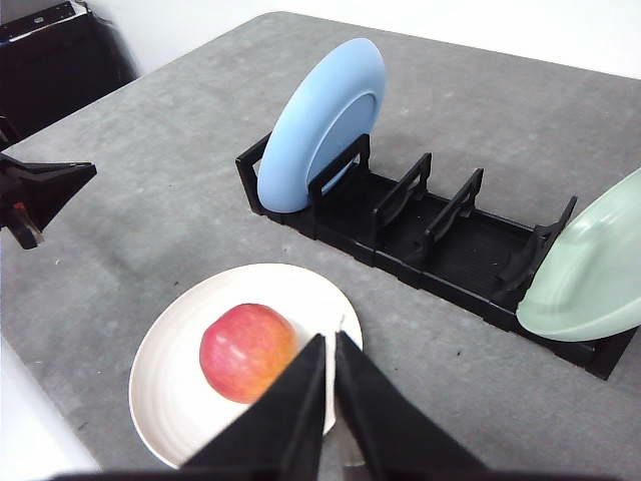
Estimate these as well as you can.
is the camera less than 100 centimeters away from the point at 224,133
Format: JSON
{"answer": true}

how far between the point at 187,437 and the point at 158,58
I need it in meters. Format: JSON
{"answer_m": 1.458}

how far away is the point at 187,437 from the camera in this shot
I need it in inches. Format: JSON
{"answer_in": 14.4}

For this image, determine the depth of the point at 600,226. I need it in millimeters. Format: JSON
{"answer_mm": 419}

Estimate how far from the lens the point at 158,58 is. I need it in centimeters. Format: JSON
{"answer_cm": 152.1}

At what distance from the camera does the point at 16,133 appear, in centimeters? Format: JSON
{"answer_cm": 147.6}

